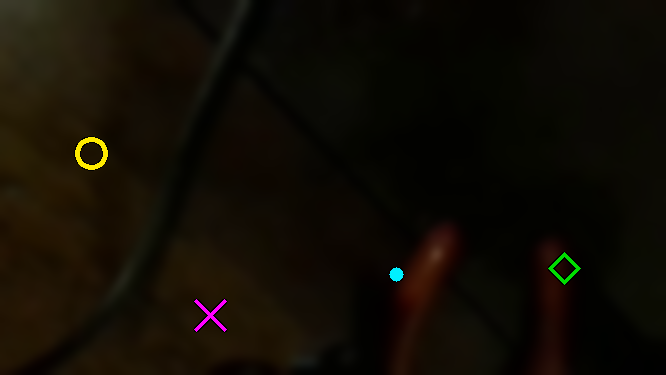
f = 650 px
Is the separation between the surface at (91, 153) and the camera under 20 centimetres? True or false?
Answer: true
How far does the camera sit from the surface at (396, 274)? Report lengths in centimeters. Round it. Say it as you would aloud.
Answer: sixteen centimetres
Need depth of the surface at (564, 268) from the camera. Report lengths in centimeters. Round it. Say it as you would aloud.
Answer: sixteen centimetres
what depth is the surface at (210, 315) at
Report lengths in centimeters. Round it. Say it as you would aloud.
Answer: seventeen centimetres
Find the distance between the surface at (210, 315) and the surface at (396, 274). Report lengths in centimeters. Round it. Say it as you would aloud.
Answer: five centimetres
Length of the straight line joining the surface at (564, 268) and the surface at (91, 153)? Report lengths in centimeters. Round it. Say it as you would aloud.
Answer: twelve centimetres
